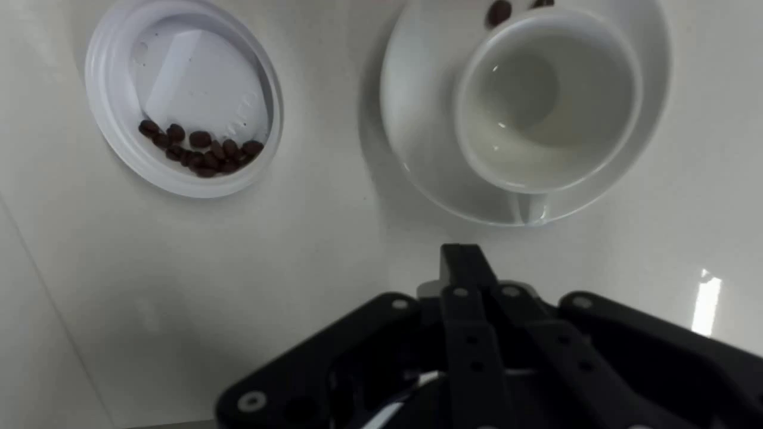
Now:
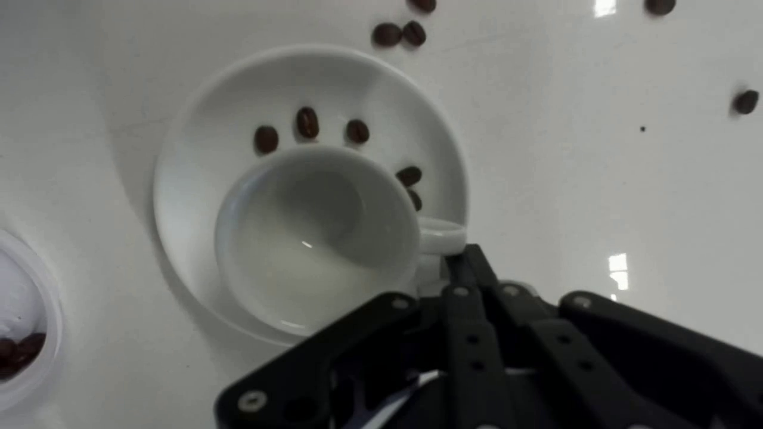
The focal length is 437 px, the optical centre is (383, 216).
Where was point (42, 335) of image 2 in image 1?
[259, 143]
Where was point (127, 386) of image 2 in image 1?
[312, 205]
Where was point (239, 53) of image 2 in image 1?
out of view
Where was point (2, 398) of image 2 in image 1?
[224, 188]
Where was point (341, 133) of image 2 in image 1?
out of view
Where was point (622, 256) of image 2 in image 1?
out of view
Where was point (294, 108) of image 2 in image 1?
out of view
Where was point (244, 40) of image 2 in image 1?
out of view
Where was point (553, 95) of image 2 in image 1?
out of view
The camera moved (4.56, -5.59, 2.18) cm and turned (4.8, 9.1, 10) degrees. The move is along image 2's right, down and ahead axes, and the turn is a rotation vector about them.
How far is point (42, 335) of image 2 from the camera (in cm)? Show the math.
In image 1: (259, 143)
Lens distortion: small
With the camera's turn undone = (259, 143) rotated by (-4.8, -9.1, -10) degrees = (173, 207)
Shift in x = 173 - 42 = 131 px
Pixels from centre = 173 - 383 = -210 px
Depth = (focal length · move right - pixels from centre · move ahead) / shift = (437 · 4.56 - (-210) · 2.18) / 131 = (1992.72 - (-457.8)) / 131 = 2450.52 / 131 = 18.7 cm
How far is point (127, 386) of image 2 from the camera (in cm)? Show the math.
In image 1: (312, 205)
Lens distortion: small
With the camera's turn undone = (312, 205) rotated by (-4.8, -9.1, -10) degrees = (241, 261)
Shift in y = 261 - 386 = -125 px
Pixels from centre = 261 - 216 = 45 px
Depth = (focal length · move down - pixels from centre · move ahead) / shift = (437 · (-5.59) - 45 · 2.18) / (-125) = (-2442.83 - 98.1) / (-125) = -2540.93 / (-125) = 20.3 cm
